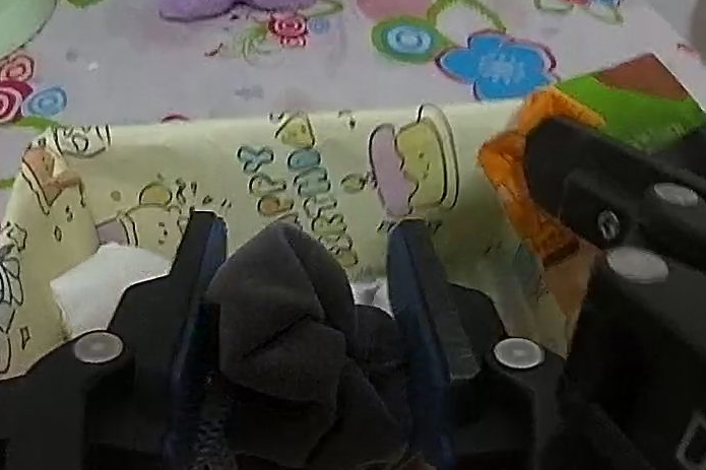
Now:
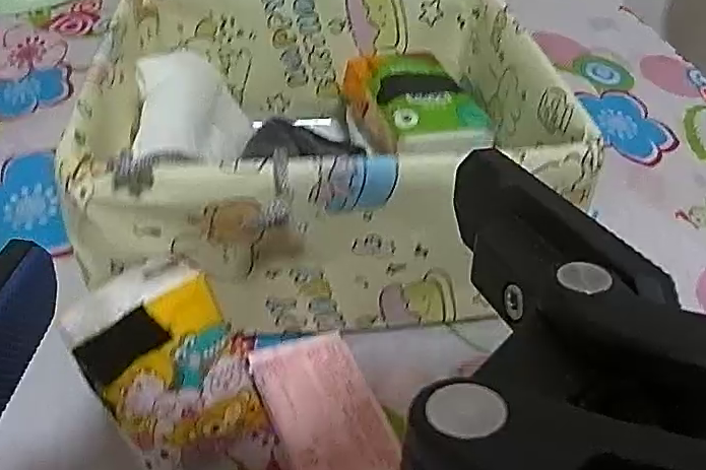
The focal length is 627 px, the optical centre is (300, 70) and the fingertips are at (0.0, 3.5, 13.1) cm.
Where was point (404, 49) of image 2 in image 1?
[454, 203]
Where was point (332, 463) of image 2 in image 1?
out of view
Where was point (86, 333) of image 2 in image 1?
out of view
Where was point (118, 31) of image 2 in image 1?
[21, 221]
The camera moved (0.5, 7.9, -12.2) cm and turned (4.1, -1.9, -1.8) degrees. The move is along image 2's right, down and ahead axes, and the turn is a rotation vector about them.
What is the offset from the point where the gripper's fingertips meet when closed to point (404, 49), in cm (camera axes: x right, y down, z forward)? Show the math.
Same point in image 1: (454, 203)
Lens distortion: small
Corrected for the turn = (454, 203) rotated by (-4.1, 1.9, 1.8) degrees = (474, 257)
Shift in y = 257 - 49 = 208 px
Pixels from centre = 257 - 70 = 187 px
Depth = (focal length · move down - pixels from centre · move ahead) / shift = (627 · 7.9 - 187 · (-12.2)) / 208 = (4953.3 - (-2281.4)) / 208 = 7234.7 / 208 = 34.8 cm
Right of the camera = (x - centre x) · depth / focal length = (404 - 300) · 34.8 / 627 = 5.8 cm
Down from the camera = (y - centre y) · depth / focal length = (49 - 70) · 34.8 / 627 = -1.2 cm
Offset = (right, down, depth) - fingertips = (5.8, -1.2, 34.8) - (0.0, 3.5, 13.1) = (5.8, -4.7, 21.7) cm
Would the fingertips close on that exact spot? no
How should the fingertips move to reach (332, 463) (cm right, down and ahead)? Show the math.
Same point in image 1: out of view, so can't triangulate
Estimated depth ≈ 19.1 cm
Right of the camera ≈ 1.1 cm
Down from the camera ≈ 14.0 cm
Offset = (right, down, depth) - fingertips = (1.1, 14.0, 19.1) - (0.0, 3.5, 13.1) = (1.1, 10.5, 6.0) cm
Would the fingertips close on that exact spot? no
